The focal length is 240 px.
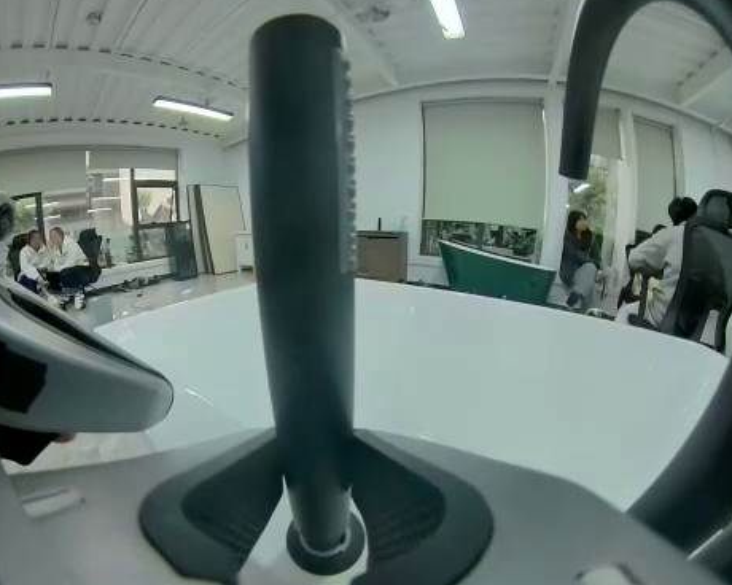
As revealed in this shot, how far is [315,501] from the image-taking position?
0.204 ft

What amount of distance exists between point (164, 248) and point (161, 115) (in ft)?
7.772

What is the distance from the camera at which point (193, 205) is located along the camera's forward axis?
3.529 metres

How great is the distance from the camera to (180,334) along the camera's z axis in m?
0.386

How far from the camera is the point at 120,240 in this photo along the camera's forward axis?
2751 millimetres

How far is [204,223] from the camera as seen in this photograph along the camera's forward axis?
3.570 meters

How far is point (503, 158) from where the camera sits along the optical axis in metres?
2.557

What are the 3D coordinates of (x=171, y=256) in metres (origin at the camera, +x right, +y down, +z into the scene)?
(-3.374, -0.709, 3.354)

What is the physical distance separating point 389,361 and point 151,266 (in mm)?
4559

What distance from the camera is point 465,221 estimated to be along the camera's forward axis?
2.937 meters

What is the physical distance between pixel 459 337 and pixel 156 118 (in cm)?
498.0

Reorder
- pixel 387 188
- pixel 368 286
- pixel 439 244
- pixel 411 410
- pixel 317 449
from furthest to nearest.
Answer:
pixel 387 188 > pixel 439 244 > pixel 368 286 > pixel 411 410 > pixel 317 449

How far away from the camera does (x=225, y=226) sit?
390.5cm

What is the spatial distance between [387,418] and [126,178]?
16.714 feet

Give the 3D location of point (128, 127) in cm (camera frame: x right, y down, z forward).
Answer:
(-367.5, -287.1, 233.3)

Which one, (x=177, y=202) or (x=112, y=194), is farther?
(x=177, y=202)

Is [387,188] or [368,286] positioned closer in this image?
[368,286]

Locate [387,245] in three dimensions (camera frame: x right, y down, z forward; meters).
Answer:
(0.247, -0.528, 2.721)

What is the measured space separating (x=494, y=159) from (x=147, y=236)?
543.7cm

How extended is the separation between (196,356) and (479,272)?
7.683 feet

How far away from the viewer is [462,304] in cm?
65.3

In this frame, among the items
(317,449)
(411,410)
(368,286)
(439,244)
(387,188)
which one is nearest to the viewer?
(317,449)

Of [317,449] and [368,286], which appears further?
[368,286]
